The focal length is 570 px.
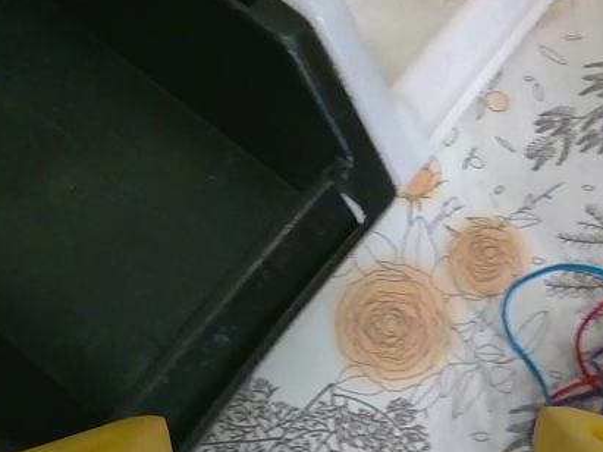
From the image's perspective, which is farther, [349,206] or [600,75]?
[600,75]

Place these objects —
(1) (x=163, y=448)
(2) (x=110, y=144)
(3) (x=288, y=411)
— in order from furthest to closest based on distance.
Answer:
(2) (x=110, y=144) > (3) (x=288, y=411) > (1) (x=163, y=448)

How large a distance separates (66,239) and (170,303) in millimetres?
41

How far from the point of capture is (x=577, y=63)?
22.9 cm

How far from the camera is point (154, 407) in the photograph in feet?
0.47

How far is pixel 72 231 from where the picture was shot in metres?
0.20

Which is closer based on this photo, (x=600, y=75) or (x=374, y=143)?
(x=374, y=143)

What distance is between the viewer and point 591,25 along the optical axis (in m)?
0.23

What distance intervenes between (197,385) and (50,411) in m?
0.04

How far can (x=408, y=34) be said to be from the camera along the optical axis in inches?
8.90

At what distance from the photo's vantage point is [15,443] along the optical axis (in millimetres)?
122

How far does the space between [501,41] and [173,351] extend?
0.472 ft

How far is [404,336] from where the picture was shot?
0.633 ft

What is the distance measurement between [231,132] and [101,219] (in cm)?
5.2

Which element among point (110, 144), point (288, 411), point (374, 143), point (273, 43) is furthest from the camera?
point (110, 144)

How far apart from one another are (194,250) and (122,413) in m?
0.07

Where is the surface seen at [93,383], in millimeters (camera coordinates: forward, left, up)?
(181, 65, -49)

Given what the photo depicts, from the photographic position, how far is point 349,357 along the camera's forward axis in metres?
0.19

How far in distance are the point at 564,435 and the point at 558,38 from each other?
201 mm

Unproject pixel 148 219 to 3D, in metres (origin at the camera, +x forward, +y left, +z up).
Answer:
(0.198, 0.052, 0.002)

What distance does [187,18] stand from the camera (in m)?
0.15

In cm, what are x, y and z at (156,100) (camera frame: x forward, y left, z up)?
(21.1, 5.2, 4.5)

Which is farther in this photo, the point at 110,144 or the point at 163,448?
the point at 110,144
